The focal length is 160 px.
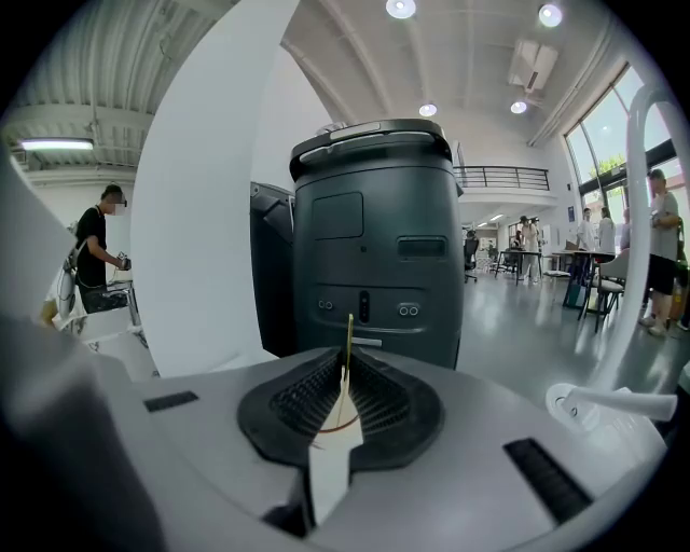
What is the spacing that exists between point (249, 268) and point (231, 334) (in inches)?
6.05

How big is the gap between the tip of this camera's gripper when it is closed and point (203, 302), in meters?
0.301

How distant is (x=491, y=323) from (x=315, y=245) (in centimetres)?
213.6

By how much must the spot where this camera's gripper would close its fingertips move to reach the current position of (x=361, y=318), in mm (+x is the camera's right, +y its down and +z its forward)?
(51, 77, 327)

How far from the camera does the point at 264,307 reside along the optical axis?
2.266 ft

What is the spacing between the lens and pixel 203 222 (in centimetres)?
24.4

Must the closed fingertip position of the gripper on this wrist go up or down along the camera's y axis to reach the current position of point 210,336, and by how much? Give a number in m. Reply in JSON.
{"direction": "down", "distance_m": 0.079}

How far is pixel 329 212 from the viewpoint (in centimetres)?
44.3

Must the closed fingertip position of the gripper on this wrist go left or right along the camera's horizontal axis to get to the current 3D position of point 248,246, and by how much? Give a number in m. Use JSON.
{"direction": "left", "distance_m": 0.216}

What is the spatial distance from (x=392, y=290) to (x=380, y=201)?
0.232m

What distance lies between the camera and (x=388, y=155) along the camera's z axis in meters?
0.372

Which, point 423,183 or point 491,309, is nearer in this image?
point 423,183

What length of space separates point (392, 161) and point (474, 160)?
5.975 m

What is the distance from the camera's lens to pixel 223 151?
0.252 metres

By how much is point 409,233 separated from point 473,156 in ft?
19.934

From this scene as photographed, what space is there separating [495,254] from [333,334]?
19.064 feet

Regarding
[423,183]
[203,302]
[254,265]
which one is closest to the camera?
[203,302]

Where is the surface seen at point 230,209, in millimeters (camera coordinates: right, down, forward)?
(-245, -131, 292)

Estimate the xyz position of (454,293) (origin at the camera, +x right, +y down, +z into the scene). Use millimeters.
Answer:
(286, 60, 380)

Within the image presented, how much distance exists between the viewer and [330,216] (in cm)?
44.2

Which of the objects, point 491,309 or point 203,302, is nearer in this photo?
point 203,302

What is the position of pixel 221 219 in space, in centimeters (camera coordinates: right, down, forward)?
(-25.3, -10.6, 27.7)

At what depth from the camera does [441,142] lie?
31.9 centimetres

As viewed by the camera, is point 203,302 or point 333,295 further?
point 333,295

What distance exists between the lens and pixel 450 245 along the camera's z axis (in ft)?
1.199

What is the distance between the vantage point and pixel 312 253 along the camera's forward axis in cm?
47.8

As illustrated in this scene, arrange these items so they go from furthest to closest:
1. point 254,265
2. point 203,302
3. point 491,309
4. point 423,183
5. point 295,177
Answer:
1. point 491,309
2. point 254,265
3. point 295,177
4. point 423,183
5. point 203,302
